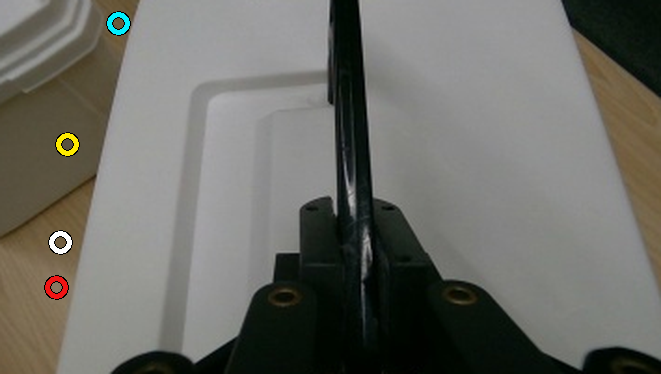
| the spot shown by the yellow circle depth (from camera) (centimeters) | 25.2 |
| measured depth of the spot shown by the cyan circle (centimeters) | 34.5 |
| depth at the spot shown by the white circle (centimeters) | 28.8 |
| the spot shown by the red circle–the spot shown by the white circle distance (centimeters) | 3.3 |
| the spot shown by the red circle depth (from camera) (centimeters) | 27.9 |
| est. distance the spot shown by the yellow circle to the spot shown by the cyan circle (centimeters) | 14.8 |
